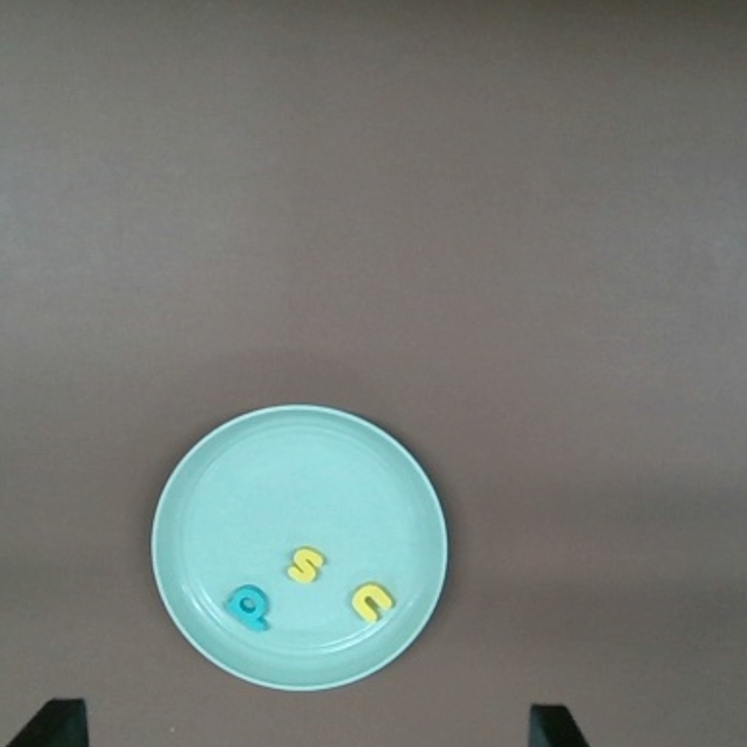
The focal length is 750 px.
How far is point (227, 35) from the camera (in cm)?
47.8
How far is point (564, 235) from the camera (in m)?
0.493
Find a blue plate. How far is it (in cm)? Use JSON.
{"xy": [289, 478], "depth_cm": 51.7}
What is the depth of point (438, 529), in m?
0.502
